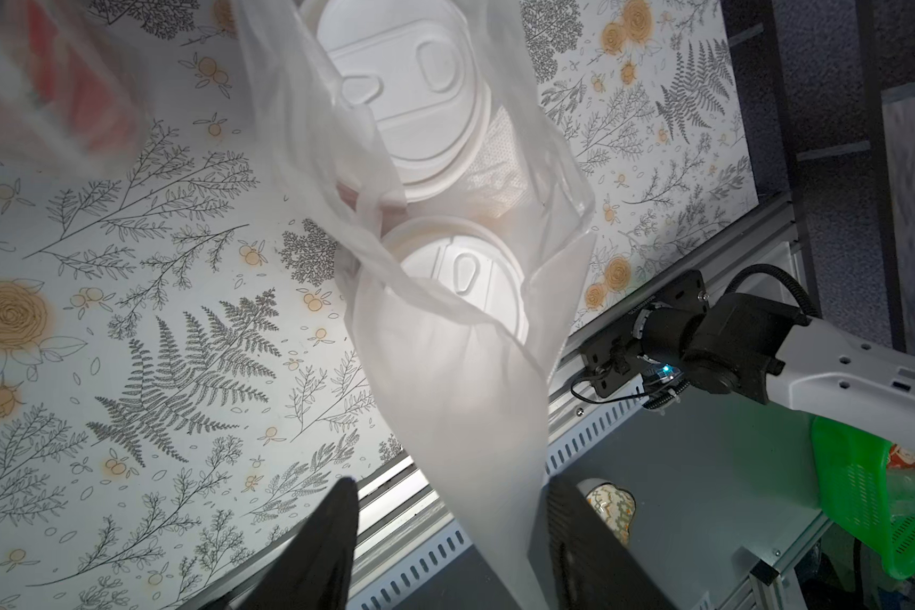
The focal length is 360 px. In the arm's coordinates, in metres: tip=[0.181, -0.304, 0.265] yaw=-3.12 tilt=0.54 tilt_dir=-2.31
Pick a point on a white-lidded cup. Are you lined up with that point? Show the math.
White-lidded cup: at (387, 27)
Where the gripper would land: (342, 326)
Offset right in the picture ≈ 0.001 m
Offset up in the picture ≈ 0.142 m
Picture right, in the arm's axes = (cos(yaw), sin(yaw)) = (cos(-3.12), sin(-3.12)) = (-1.000, -0.022)
Picture up, in the arm's axes = (-sin(yaw), cos(yaw)) = (0.022, -1.000)
Move = offset right · picture right + offset up · picture up = 0.001 · (-1.000, -0.022) + 0.142 · (0.022, -1.000) = (0.002, -0.142) m
Target = tip + move = (0.181, -0.304) + (0.002, -0.142) = (0.183, -0.446) m
Length of the move = √(0.002² + (-0.142)²) = 0.142 m
Lined up (within 0.02 m)? 0.142 ≥ 0.02, so no
